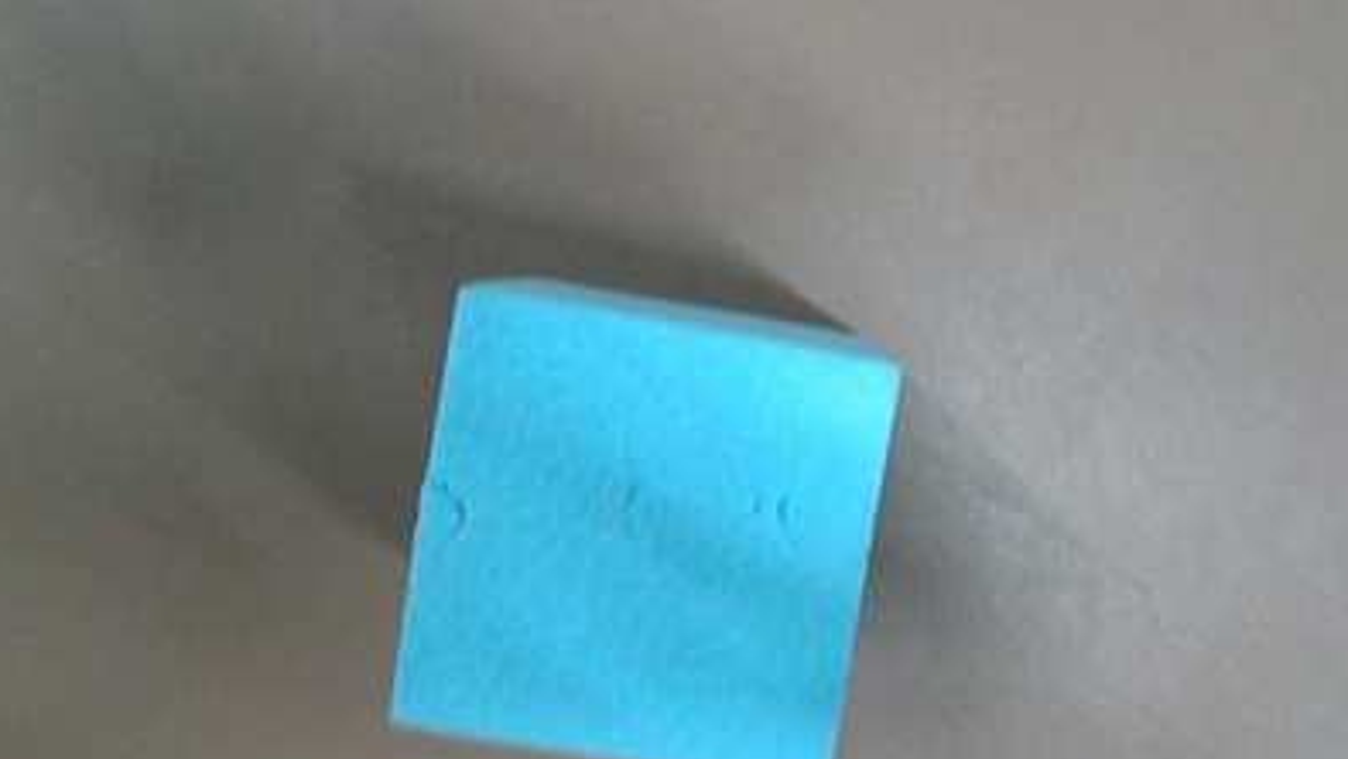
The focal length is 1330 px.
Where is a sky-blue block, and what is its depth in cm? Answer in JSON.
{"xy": [648, 507], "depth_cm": 17.3}
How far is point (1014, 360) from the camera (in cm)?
23.7
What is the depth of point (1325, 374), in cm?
24.1
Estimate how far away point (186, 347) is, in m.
0.228
